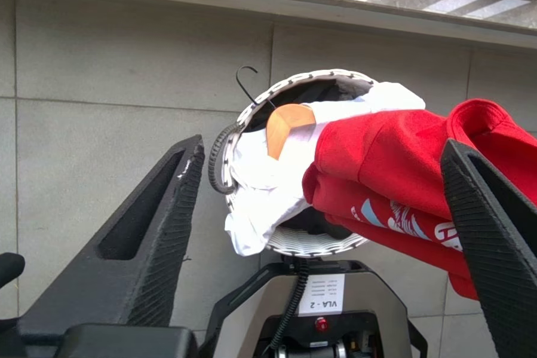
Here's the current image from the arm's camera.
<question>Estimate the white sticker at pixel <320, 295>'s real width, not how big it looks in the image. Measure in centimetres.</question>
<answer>The white sticker at pixel <320, 295>: about 9.7 cm.</answer>
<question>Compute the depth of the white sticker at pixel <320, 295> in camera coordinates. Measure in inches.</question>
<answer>Maybe 35.1 in.</answer>
